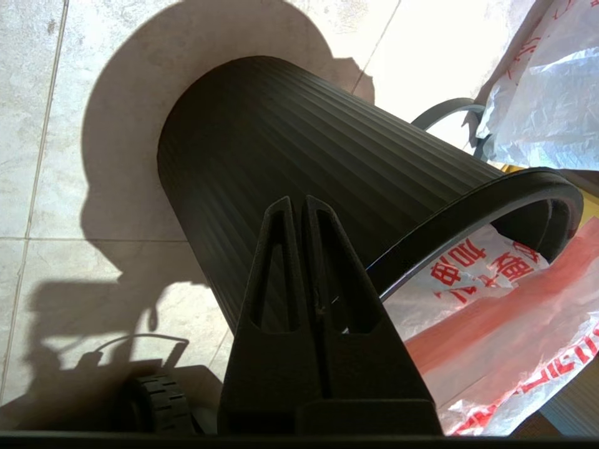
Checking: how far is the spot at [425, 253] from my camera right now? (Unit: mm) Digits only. 189
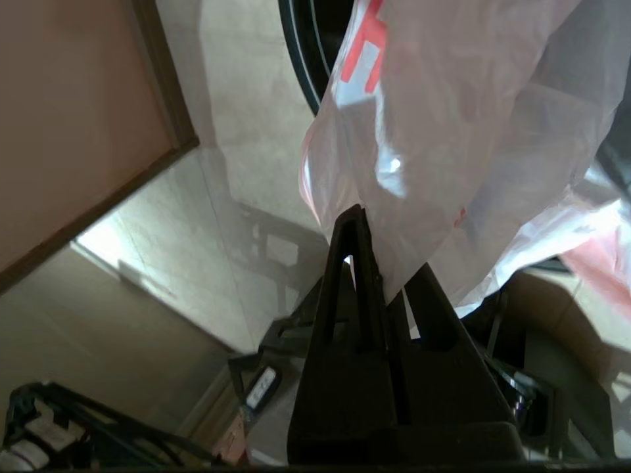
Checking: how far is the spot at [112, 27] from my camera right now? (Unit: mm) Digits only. 539
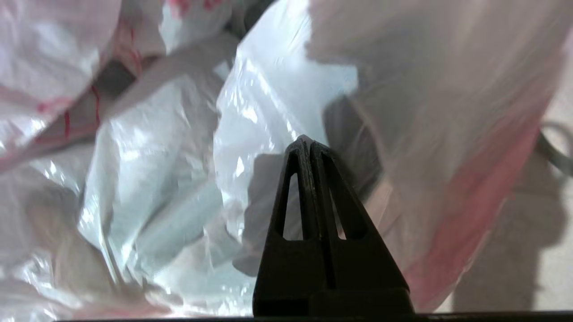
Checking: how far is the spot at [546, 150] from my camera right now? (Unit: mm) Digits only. 299
